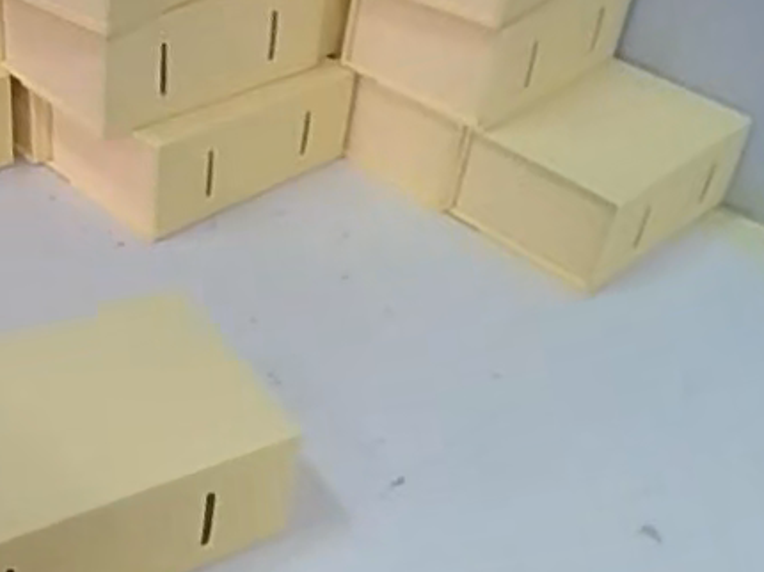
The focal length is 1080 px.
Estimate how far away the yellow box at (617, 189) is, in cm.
65.0
